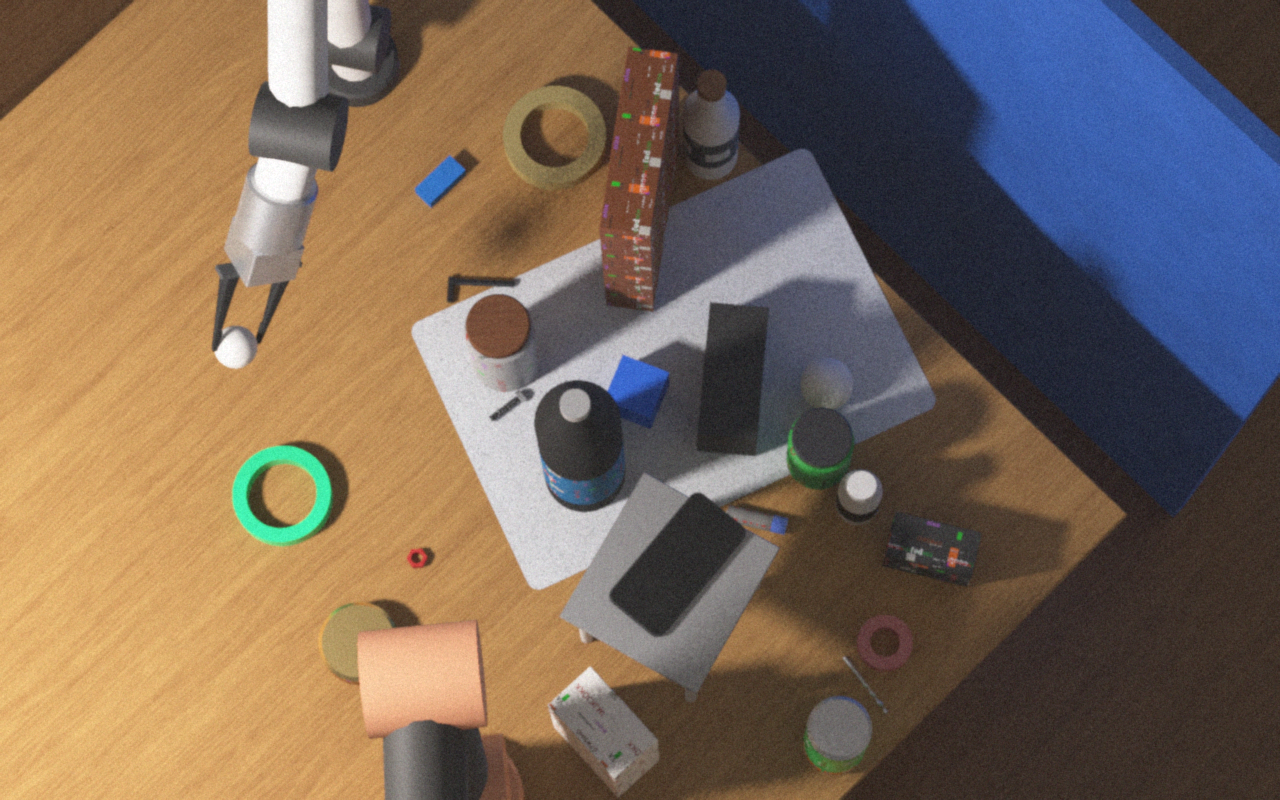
(1) From where this photo was taken, how far away is the spot at (657,325) (m)? Use a full sentence.
Solution: The spot at (657,325) lies at roughly 3.43 m from the camera.
(2) Compute the depth of the box near (640,179) in camera coordinates. [m] Use a full sentence.
Solution: The estimated depth of the box near (640,179) from the camera is 3.16 m.
(3) Estimate depth: the bottle near (858,497). [m] Use a full sentence.
Solution: Along the camera's viewing axis, the bottle near (858,497) is 3.28 m out.
(4) Which of the spot at (1161,279) and the spot at (891,761) is at the front, depth-wise? Use a full sentence.
Solution: In this photo, of the spot at (1161,279) and the spot at (891,761), the one closer to the camera is the spot at (1161,279).
(5) please estimate depth for the can near (837,735)
[m] Use a full sentence.
Solution: The can near (837,735) has a depth from the camera of 3.19 m.
(6) I want to know how far the box near (640,179) is from the bottle near (858,497). [m] Use a full sentence.
Solution: In the real scene, the box near (640,179) and the bottle near (858,497) are separated by 0.41 m, point to point.
(7) Need depth of the spot at (249,83) from the camera. [m] Use a full sentence.
Solution: The distance from the camera to the spot at (249,83) is 3.50 m.
